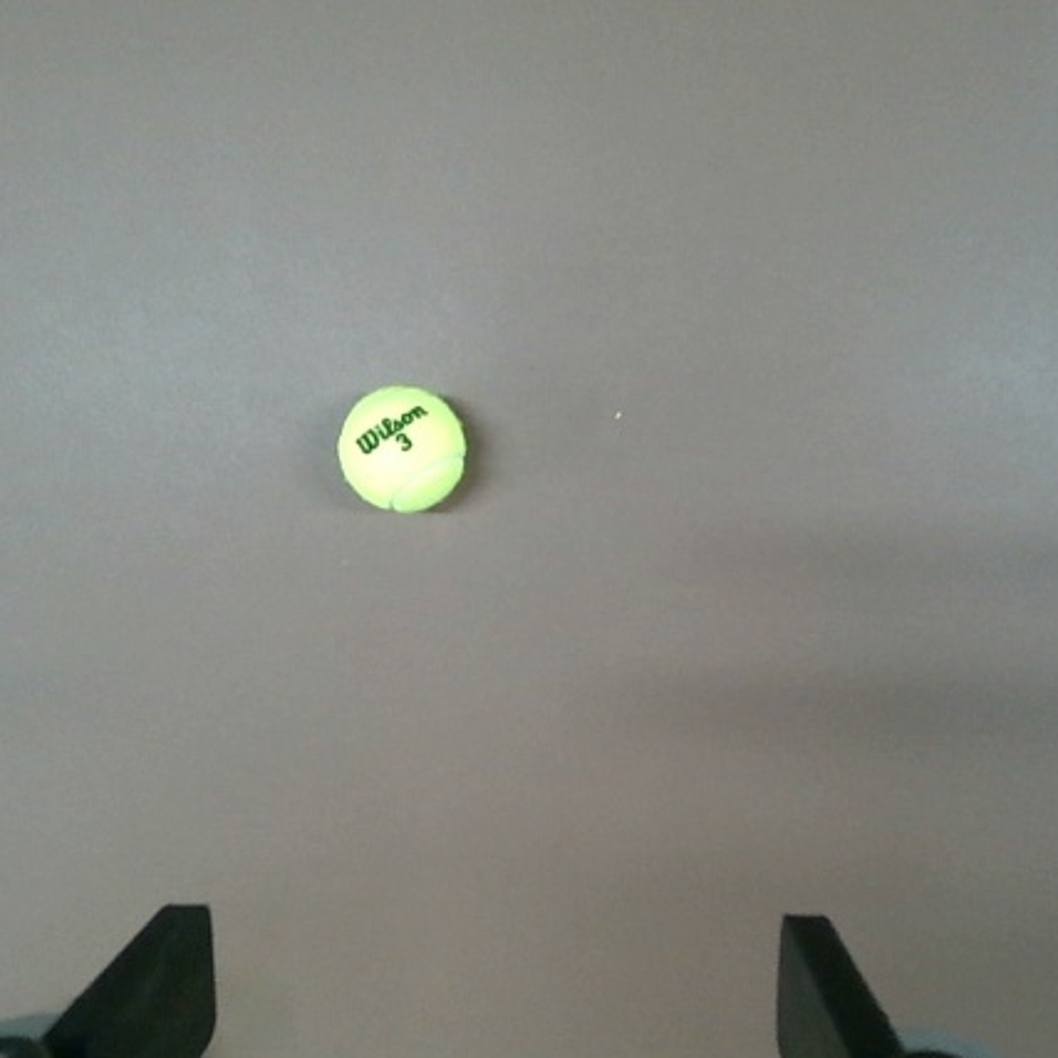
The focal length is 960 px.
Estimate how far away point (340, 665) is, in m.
0.586
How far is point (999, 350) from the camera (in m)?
0.551
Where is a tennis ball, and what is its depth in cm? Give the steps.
Position in the image: (405, 447)
Edges: (338, 449), (464, 449)
Span in pixels = 464 - 338 = 126 px
Physical span ~ 6.7 cm
Depth = focal length * physical span / span in pixels = 960 * 6.7 / 126 = 51.0 cm
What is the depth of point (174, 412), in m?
0.563
